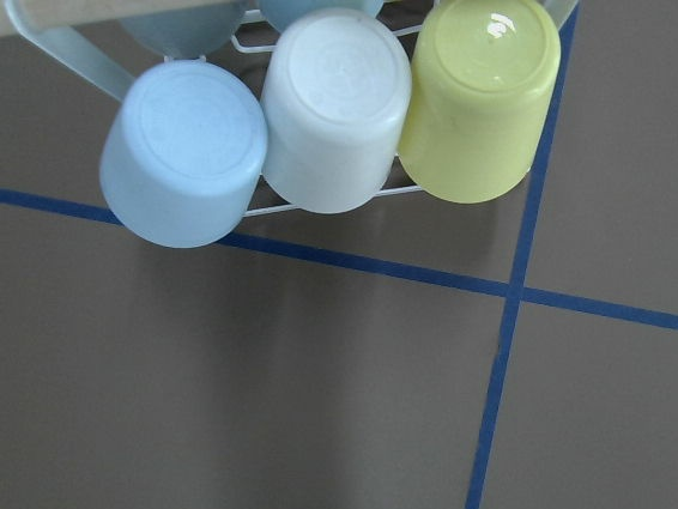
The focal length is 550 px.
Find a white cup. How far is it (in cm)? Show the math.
Position in the image: (337, 108)
Opposite edges: (262, 93), (402, 128)
Apparent size = sqrt((402 - 262)^2 + (128 - 93)^2) = 144 px
Actual size: about 5.9 cm
Depth = focal length * actual size / apparent size = 550 * 5.9 / 144 = 22.5 cm
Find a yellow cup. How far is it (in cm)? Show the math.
Position in the image: (479, 97)
Opposite edges: (412, 88), (548, 110)
Apparent size = sqrt((548 - 412)^2 + (110 - 88)^2) = 138 px
Actual size: about 6.0 cm
Depth = focal length * actual size / apparent size = 550 * 6.0 / 138 = 23.9 cm
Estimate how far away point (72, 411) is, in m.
0.388
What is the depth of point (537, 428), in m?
0.383
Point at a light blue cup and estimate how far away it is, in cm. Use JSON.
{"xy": [186, 149], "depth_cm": 22.0}
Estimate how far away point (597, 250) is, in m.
0.378
